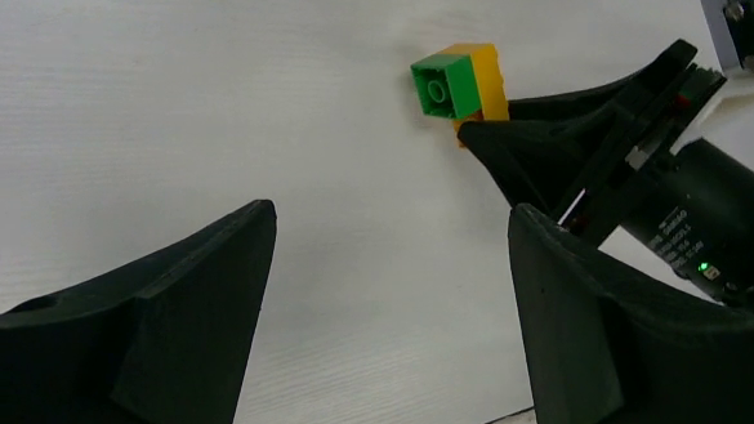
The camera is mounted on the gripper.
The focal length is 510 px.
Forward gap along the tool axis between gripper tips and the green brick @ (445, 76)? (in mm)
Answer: about 128 millimeters
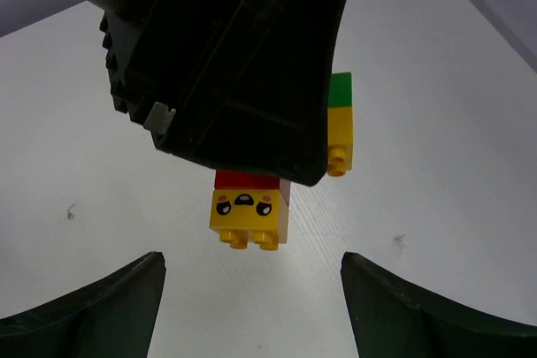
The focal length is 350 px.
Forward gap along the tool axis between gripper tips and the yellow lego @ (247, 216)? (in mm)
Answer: about 19 millimeters
